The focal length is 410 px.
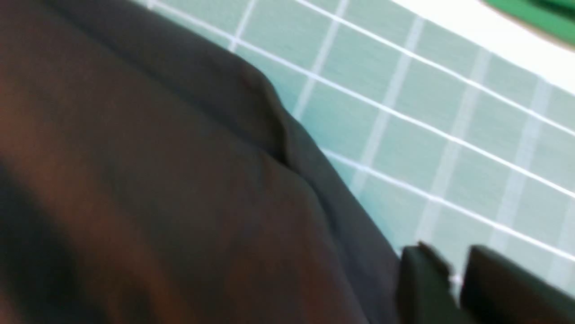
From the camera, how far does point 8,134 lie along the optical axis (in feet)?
0.63

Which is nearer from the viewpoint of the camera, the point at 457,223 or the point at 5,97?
the point at 5,97

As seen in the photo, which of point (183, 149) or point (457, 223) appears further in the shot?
point (457, 223)

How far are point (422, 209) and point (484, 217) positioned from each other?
0.04 meters

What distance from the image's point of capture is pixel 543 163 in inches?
10.22

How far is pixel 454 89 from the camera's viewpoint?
0.25 m

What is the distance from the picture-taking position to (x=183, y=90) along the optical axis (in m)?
0.21

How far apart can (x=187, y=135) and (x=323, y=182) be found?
7.6 centimetres

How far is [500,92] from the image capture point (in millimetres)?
260

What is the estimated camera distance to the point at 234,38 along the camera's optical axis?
0.23 meters

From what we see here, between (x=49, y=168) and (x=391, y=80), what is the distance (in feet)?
0.62

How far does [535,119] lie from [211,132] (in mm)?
205

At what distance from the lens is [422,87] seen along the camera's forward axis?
0.25 metres

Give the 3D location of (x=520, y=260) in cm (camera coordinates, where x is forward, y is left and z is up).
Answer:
(24.8, -13.6, -5.5)

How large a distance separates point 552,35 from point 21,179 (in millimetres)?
327

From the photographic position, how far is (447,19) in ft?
0.85

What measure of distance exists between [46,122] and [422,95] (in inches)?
8.04

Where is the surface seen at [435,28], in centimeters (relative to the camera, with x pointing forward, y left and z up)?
(25.6, -8.7, 8.8)

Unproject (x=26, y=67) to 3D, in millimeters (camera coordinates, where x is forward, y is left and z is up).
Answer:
(196, 129, 49)

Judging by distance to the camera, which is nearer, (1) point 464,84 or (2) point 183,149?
(2) point 183,149

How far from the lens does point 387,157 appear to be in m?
0.24
